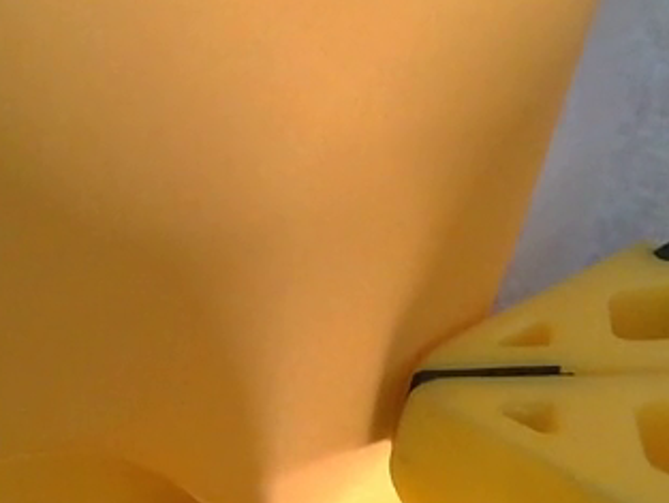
From the viewpoint of this photo, the point at (338, 232) is 8.4 cm away.
The distance between the camera and the point at (319, 497) comes out to 9.6 cm.
Measured from the camera, the point at (148, 465) is 7.5 cm away.
A string stretched from the point at (601, 236) to the point at (319, 497) would measure 6.5 cm.
The estimated distance from the point at (627, 5) to the point at (338, 232) is 5.9 cm.
In this image, the depth of the point at (558, 114) is roughly 11.2 cm.
In this image, the depth of the point at (627, 5) is roughly 11.6 cm.
The real-world distance between the point at (148, 465) and the point at (514, 334) is approximately 4.6 cm.
